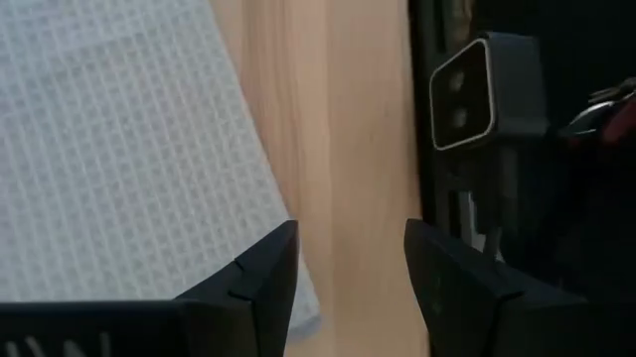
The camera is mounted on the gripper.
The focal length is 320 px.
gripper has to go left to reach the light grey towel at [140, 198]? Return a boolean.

True

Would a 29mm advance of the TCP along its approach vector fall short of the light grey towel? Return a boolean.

True

